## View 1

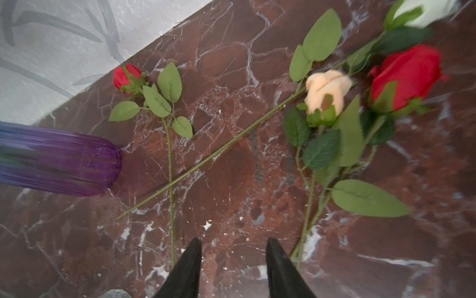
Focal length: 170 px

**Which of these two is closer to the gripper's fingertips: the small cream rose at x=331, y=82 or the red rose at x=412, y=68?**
the small cream rose

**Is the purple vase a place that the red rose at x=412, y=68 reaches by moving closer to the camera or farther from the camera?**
farther

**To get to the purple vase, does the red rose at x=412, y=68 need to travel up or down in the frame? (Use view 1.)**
down

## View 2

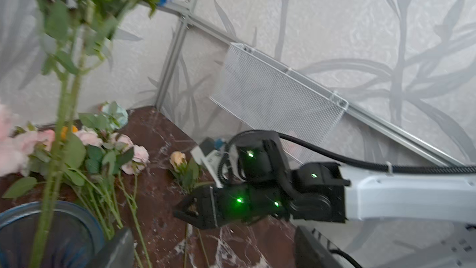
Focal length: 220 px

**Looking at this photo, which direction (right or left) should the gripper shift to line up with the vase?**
left

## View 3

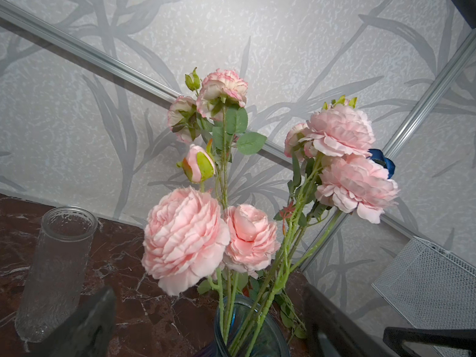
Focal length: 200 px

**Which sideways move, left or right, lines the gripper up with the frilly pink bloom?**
left

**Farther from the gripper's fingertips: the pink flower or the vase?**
the vase

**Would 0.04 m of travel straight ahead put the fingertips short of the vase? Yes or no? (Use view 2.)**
yes

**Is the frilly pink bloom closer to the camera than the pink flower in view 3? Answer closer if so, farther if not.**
closer

